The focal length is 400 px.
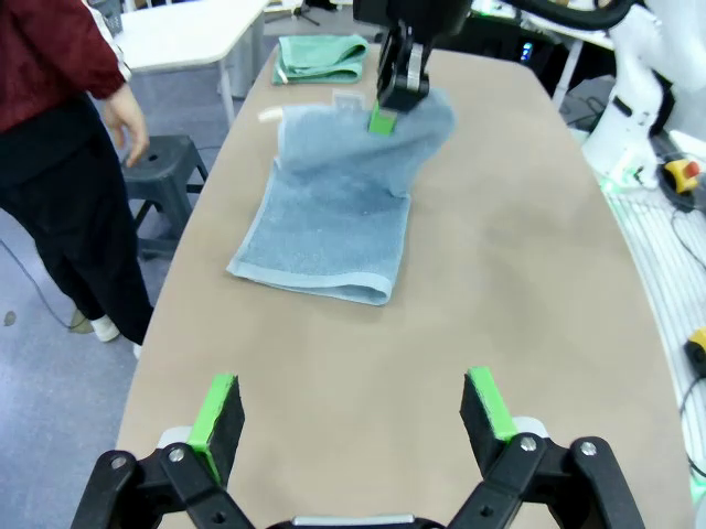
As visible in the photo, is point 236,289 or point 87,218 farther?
point 87,218

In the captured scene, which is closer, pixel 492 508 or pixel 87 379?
pixel 492 508

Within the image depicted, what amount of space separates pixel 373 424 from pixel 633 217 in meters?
0.757

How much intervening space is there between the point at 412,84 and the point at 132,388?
1.220 ft

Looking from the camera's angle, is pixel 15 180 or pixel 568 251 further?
pixel 15 180

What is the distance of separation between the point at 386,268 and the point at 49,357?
1.499 m

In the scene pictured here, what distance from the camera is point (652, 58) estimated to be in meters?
0.535

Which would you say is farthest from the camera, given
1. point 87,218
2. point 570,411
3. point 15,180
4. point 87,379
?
point 87,379

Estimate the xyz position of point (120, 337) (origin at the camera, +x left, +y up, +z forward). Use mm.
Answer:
(858, -247, 1312)

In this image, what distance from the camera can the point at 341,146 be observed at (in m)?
0.410

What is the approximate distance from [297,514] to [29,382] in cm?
151.0

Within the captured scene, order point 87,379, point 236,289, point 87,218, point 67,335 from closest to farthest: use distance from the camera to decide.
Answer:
point 236,289 < point 87,218 < point 87,379 < point 67,335

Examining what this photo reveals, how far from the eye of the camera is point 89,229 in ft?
2.223

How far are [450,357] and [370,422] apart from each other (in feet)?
0.336

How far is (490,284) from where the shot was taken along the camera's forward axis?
1.409ft

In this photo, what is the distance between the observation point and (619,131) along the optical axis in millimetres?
702

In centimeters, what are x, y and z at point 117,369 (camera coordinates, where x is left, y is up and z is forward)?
(83.6, -35.1, 123.8)

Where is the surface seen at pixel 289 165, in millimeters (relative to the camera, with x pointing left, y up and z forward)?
(71, 123, 451)

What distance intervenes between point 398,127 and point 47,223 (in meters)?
0.664

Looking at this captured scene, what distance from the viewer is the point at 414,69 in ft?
0.914

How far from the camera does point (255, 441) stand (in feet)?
1.054

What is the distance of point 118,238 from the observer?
0.774 m

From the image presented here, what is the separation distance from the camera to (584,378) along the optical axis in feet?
1.187
